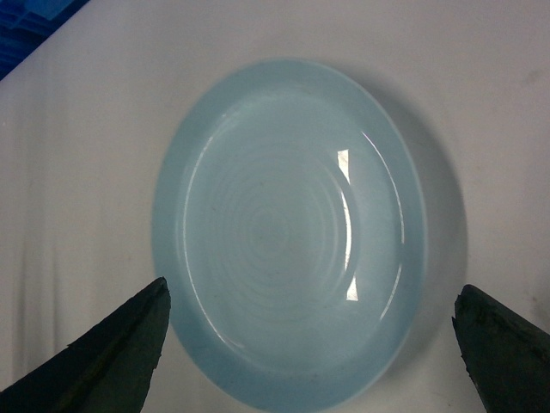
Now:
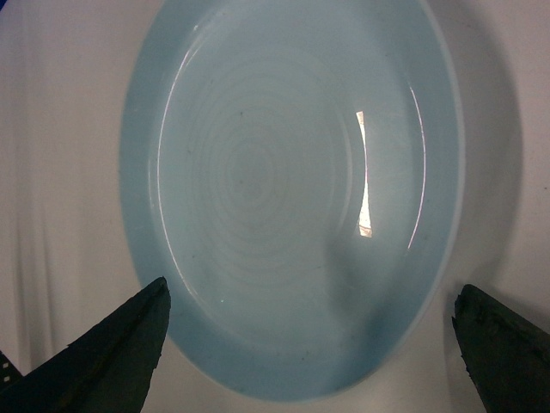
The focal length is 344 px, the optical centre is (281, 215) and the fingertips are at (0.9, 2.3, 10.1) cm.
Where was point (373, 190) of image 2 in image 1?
[366, 251]
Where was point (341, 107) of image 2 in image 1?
[341, 187]
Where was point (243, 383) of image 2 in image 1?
[262, 401]
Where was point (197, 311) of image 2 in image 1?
[219, 343]
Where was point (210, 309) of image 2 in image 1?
[230, 341]
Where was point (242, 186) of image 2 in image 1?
[262, 241]
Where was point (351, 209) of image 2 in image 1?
[350, 265]
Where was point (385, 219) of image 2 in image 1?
[375, 271]
